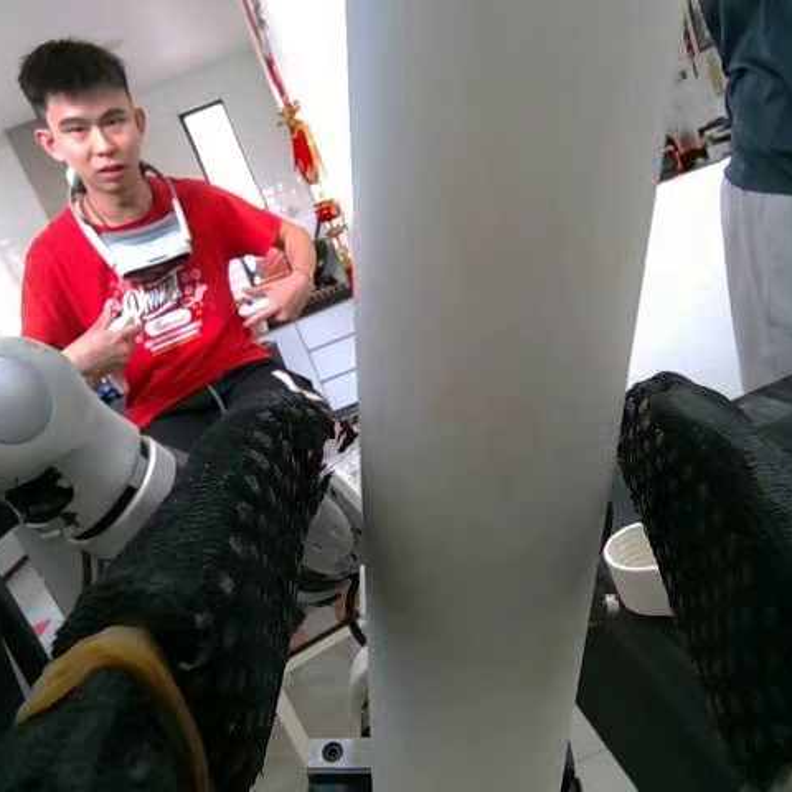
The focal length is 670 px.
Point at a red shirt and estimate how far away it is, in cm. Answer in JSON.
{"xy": [152, 282], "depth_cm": 112.8}
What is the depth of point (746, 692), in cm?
6.3
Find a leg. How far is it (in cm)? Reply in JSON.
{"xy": [505, 413], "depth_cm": 7.4}
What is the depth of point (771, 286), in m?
0.821
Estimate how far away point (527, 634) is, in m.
0.087
